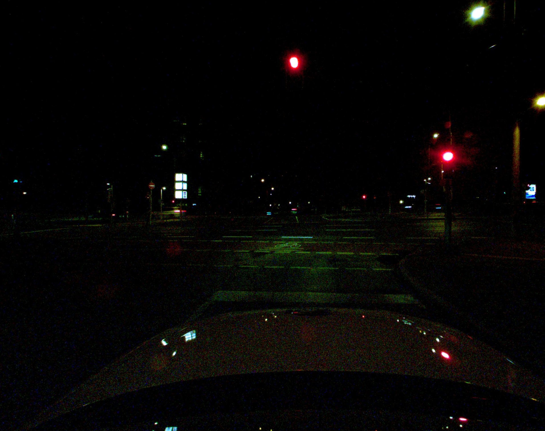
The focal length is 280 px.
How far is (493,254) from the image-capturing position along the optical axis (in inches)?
291

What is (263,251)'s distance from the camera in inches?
368

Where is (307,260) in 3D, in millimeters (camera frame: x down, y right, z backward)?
(1230, 973, -7651)

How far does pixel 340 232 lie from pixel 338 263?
8.25 m

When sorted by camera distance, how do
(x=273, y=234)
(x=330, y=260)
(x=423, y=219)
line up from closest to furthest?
(x=330, y=260), (x=273, y=234), (x=423, y=219)

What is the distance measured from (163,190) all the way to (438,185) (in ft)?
182

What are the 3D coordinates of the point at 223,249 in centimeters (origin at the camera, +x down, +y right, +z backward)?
(117, -168, -1009)

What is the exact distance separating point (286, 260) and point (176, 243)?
5.84 m

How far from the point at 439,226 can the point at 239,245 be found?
13.1 meters

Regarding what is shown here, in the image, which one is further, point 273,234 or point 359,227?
point 359,227

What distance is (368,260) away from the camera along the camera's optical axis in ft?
25.1

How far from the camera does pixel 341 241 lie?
11.7 metres

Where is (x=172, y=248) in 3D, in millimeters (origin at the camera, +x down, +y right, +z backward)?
(1170, -3570, -10524)

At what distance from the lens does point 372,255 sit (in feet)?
27.8

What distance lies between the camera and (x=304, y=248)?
9981mm

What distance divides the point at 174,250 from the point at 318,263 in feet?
17.0

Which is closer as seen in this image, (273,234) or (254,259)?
(254,259)

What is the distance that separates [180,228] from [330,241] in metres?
13.8

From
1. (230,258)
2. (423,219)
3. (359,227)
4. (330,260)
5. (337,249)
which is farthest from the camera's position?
(423,219)

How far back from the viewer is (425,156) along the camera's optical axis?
1773 inches

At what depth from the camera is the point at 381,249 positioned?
946cm

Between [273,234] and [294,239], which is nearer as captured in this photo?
[294,239]

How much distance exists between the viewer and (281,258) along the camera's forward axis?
26.9 ft
